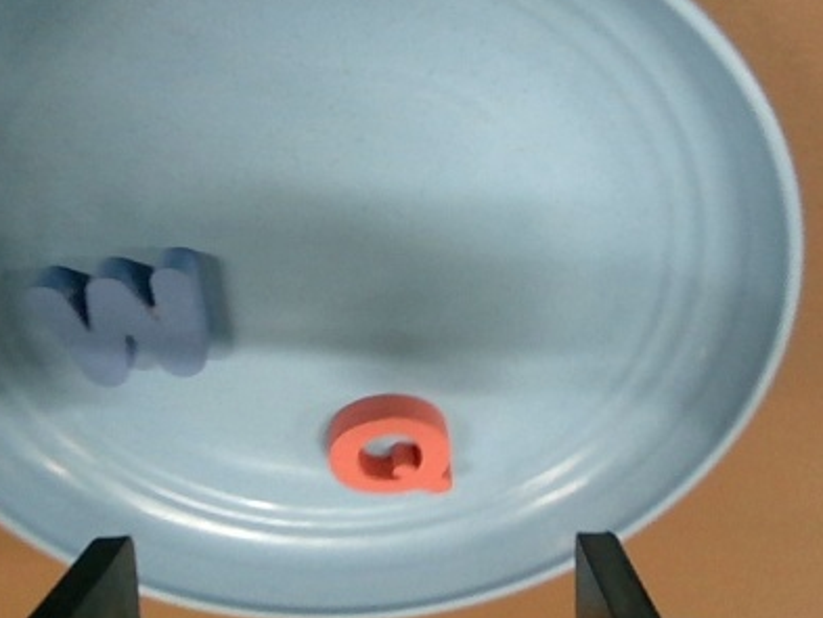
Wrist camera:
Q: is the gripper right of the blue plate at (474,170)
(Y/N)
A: N
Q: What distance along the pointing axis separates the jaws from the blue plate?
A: 2.0 cm
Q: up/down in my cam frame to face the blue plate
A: up
